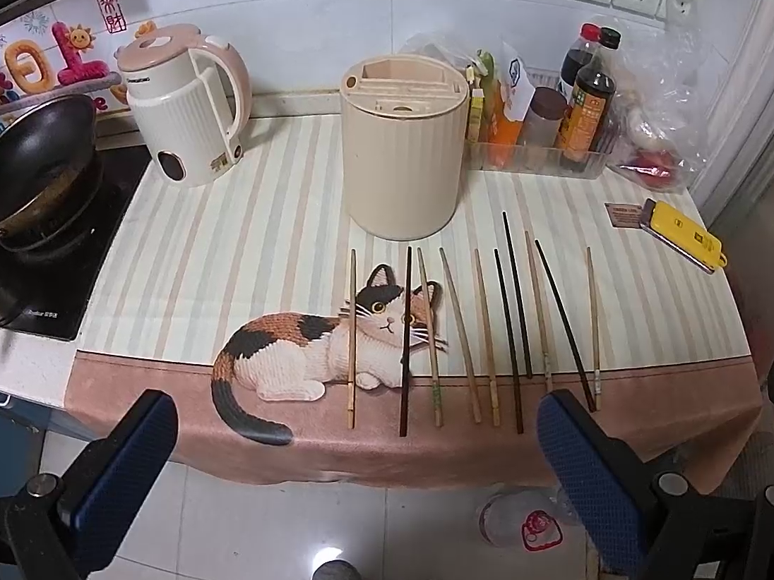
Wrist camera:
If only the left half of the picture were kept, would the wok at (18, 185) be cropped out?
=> no
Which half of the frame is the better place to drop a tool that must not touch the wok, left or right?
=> right
